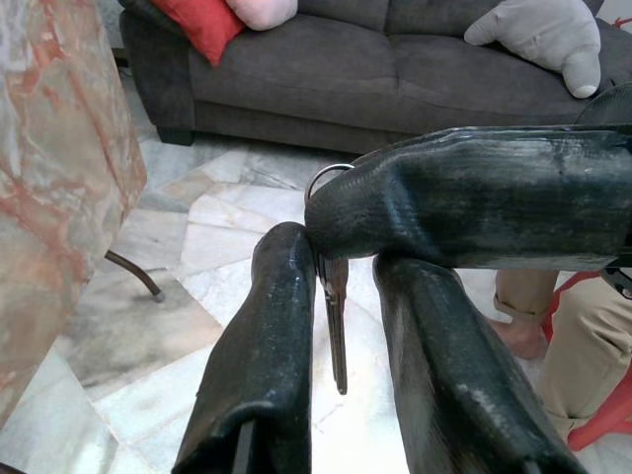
viewer distance to the key at pixel <337, 322> (cm): 12.8
the point at <406, 281> distance from the key at pixel <337, 322> (cm): 5.4
distance from camera to the point at <613, 322> (cm): 58.7
